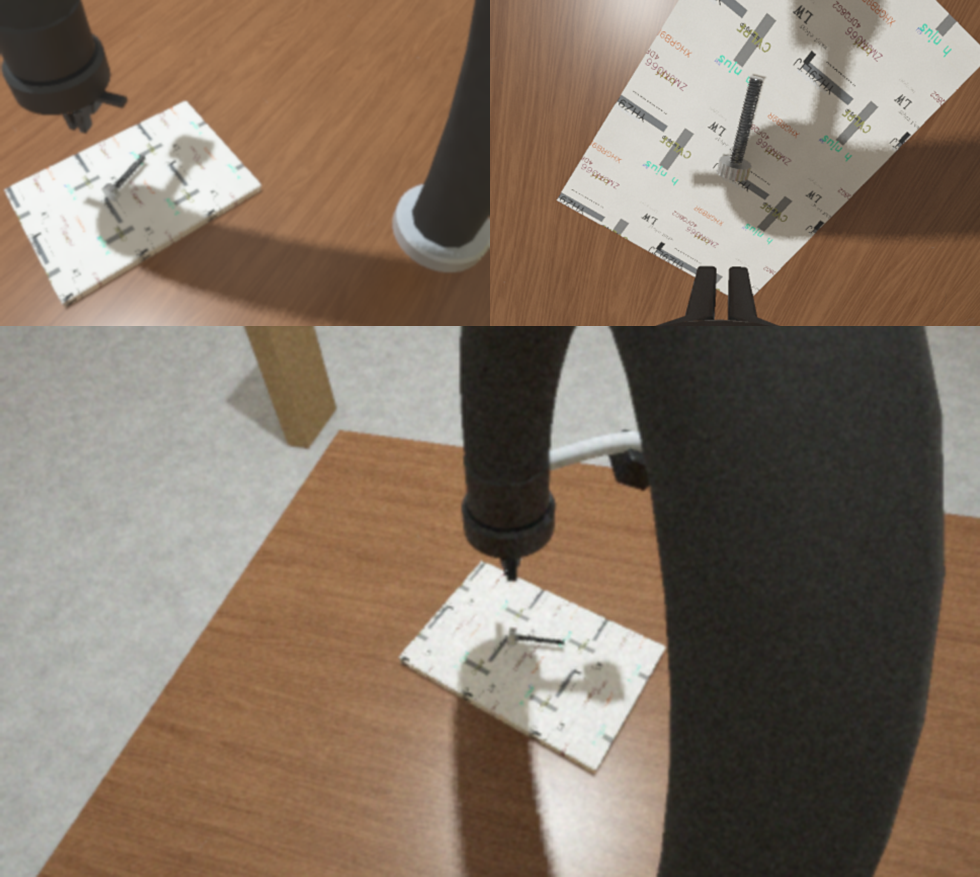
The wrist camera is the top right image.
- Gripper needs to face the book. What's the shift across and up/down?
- 2.0 inches right, 1.1 inches up
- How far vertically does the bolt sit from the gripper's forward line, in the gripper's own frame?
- 0.2 inches up
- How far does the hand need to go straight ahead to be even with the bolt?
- About 3.7 inches
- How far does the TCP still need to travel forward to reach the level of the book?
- About 4.2 inches
